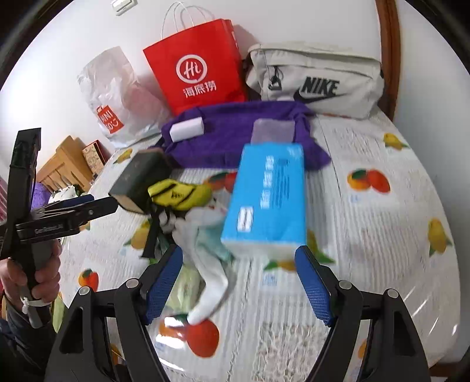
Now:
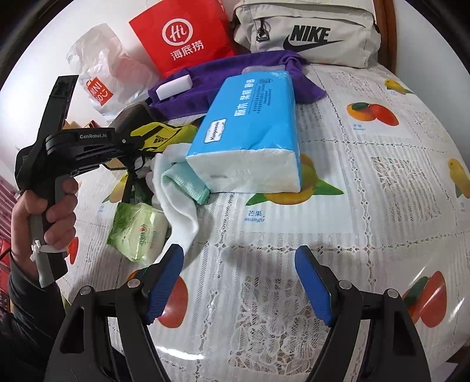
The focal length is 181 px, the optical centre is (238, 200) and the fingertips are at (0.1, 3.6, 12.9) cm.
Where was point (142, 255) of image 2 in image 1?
[184, 305]
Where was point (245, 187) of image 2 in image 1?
[263, 256]
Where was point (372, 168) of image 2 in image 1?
[360, 240]
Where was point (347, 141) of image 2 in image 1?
[344, 214]
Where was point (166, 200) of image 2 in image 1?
[201, 263]
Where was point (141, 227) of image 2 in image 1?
[185, 285]
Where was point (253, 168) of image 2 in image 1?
[272, 250]
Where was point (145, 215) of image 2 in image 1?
[186, 274]
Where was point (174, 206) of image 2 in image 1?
[207, 267]
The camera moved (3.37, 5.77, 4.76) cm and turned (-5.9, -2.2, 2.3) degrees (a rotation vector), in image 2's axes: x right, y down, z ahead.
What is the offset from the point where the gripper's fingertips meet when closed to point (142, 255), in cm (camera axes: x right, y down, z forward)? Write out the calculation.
In image 1: (184, 305)
Lens distortion: large, but it has little effect on this depth
Corrected for the turn = (184, 305) rotated by (5.9, 2.2, -2.3) degrees = (198, 282)
Shift in x = 198 - 142 = 56 px
Pixels from centre = 198 - 238 = -40 px
Depth = (focal length * move right - pixels from centre * move ahead) / shift = (181 * 3.37 - (-40) * 4.76) / 56 = (609.97 - (-190.4)) / 56 = 800.37 / 56 = 14.3 cm
Right of the camera ≈ -8.7 cm
Down from the camera ≈ 5.0 cm
Offset = (right, down, depth) - fingertips = (-8.7, 5.0, 14.3) - (0.1, 3.6, 12.9) = (-8.8, 1.4, 1.4) cm
If I closed now, would that point be between the fingertips? no
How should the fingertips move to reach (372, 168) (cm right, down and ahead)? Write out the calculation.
In image 1: (360, 240)
Lens distortion: too large to triangulate
Depth ≈ 14.5 cm
Right of the camera ≈ 13.5 cm
Down from the camera ≈ -3.2 cm
Offset = (right, down, depth) - fingertips = (13.5, -3.2, 14.5) - (0.1, 3.6, 12.9) = (13.4, -6.8, 1.6) cm
If I closed now, would that point be between the fingertips? no
